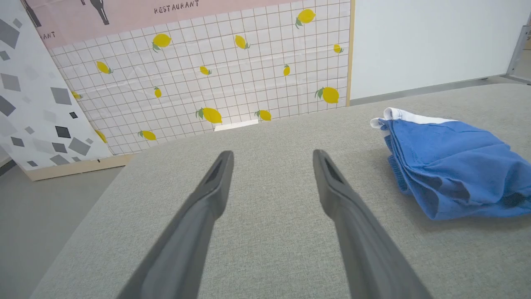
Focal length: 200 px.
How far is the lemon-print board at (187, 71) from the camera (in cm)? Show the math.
Real size ≈ 126.3 cm
Opposite edges: (74, 97), (349, 36)
Apparent size = √((349 − 74)² + (97 − 36)²) = 282 px
Distance from the camera = focal length × real size ÷ apparent size = 200 × 126.3 ÷ 282 = 89.6 cm
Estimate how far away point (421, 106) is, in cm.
44.1
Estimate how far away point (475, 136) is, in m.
0.25
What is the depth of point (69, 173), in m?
1.13
